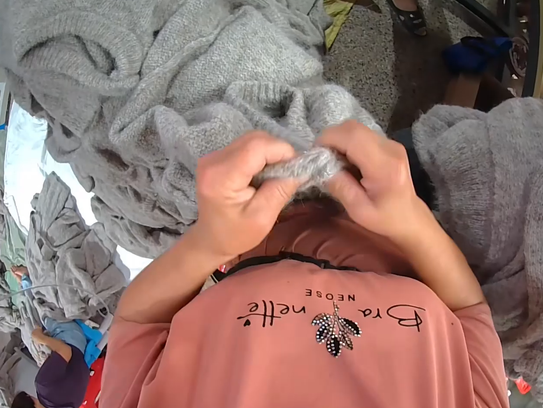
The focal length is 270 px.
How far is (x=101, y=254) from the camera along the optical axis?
109.5 centimetres

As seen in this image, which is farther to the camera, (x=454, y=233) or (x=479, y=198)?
(x=454, y=233)

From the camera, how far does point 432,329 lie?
0.17 meters

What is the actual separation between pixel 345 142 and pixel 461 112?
0.35 m

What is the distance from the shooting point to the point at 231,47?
0.986ft

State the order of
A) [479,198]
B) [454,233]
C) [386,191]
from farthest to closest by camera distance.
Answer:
[454,233] > [479,198] > [386,191]

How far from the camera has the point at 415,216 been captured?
0.647 ft

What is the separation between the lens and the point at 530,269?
0.18m

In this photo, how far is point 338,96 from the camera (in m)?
0.29

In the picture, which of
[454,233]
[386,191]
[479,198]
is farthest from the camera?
[454,233]

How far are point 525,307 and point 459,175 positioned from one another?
0.691 feet

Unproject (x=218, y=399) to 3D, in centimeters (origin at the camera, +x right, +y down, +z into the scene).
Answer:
(-3.9, 13.2, 14.3)

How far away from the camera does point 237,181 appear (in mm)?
169

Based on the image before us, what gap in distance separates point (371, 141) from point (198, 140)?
0.509 ft

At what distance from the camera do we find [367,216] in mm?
191

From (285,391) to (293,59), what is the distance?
0.38 m

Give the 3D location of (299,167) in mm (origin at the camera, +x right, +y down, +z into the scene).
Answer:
(18, -24, 174)

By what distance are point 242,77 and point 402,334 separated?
330mm

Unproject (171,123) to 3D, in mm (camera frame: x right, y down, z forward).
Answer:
(-107, -87, 261)

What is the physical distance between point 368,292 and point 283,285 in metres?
0.07

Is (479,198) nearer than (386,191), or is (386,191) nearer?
(386,191)

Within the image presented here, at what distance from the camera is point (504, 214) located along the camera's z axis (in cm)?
23.1
